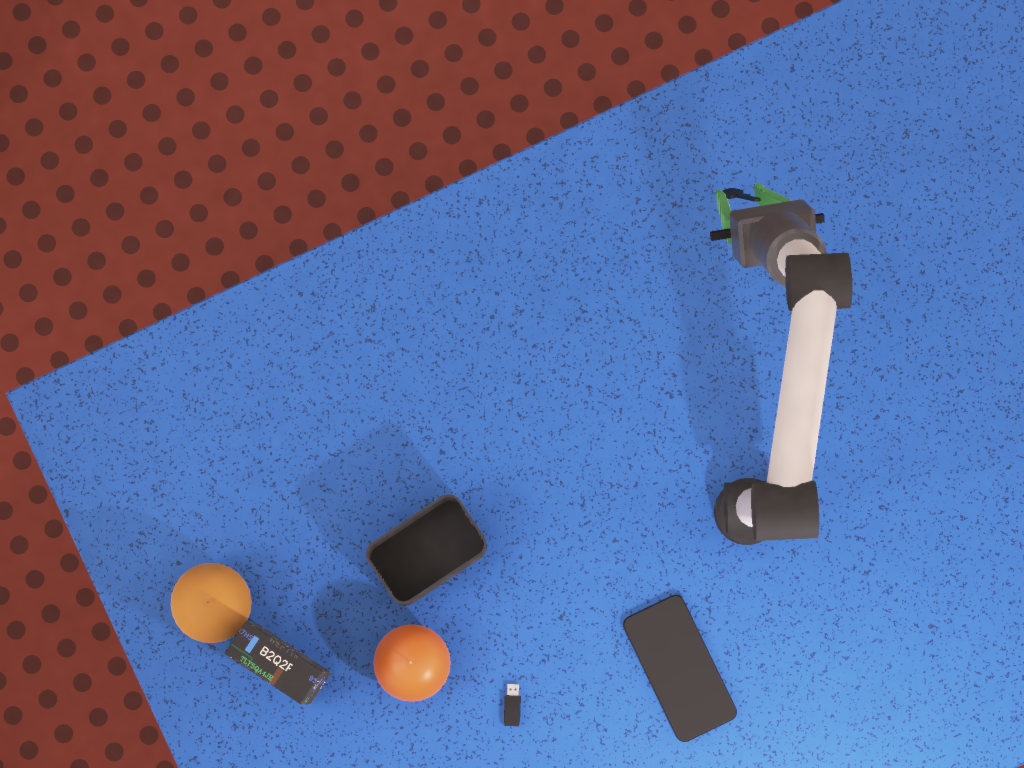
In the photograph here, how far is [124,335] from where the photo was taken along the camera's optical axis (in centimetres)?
409.3

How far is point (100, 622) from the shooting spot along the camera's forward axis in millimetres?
4052

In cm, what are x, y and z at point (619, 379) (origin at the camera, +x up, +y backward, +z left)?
(0.5, -314.4, -11.3)

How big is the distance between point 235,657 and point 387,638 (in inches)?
7.03

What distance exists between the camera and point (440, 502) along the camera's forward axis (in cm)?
309.9

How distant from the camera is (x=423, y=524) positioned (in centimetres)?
312.4

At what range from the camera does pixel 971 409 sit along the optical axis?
3.141 metres

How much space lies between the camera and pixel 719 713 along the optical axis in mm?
3099

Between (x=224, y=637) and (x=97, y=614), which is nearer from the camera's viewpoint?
(x=224, y=637)

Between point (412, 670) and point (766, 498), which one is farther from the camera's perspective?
point (412, 670)

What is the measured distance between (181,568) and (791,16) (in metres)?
1.436

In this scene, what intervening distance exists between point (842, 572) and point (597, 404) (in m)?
0.310

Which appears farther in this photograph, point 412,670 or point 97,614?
point 97,614

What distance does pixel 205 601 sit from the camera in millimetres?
3033

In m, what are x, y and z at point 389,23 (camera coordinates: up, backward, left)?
(0.498, -4.139, 0.169)

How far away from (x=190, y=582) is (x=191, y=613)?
0.032 m

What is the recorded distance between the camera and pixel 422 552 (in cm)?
312.1
